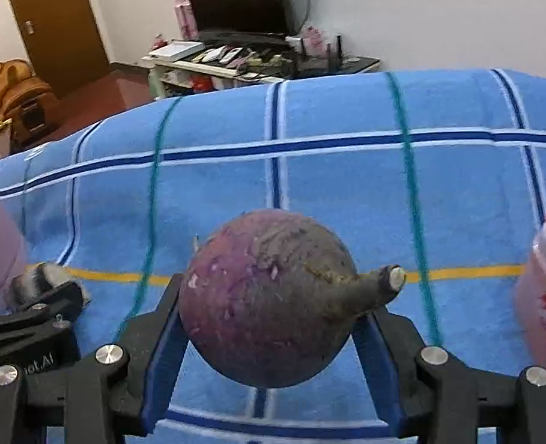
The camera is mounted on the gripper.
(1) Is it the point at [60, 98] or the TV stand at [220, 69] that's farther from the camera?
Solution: The point at [60, 98]
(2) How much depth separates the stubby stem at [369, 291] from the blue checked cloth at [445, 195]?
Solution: About 109mm
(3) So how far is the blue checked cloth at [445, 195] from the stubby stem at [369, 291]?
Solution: About 135mm
